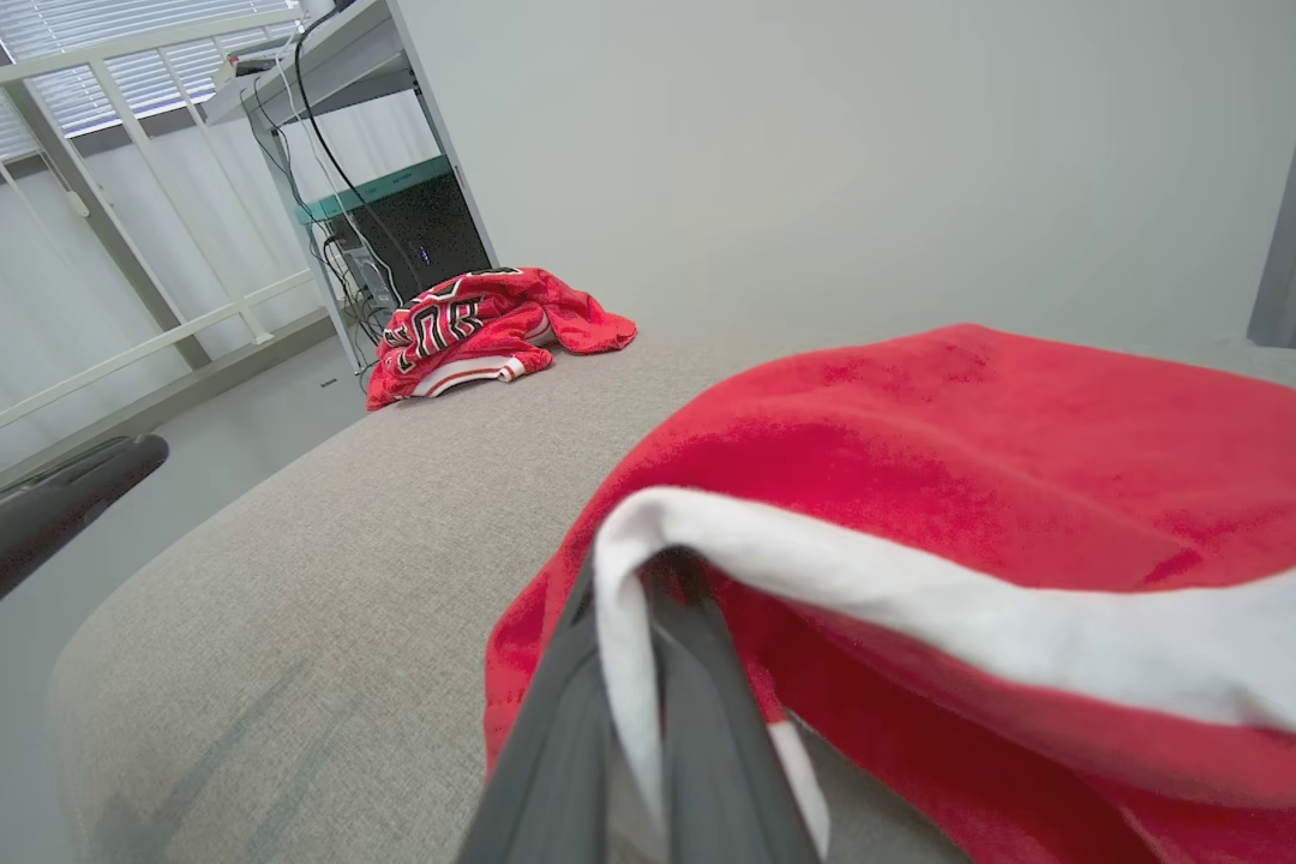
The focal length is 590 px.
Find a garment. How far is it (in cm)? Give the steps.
Position in the image: (469, 331)
Endpoints: (481, 271), (504, 380)
Span in the image = √((504 - 481)² + (380 - 271)²) = 111 px
Real span ≈ 8.6 cm
Depth = focal length · real span / span in the image = 590 · 8.6 / 111 = 45.7 cm
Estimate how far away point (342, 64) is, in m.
1.07
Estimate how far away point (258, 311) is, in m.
2.35
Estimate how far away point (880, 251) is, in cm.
59.9
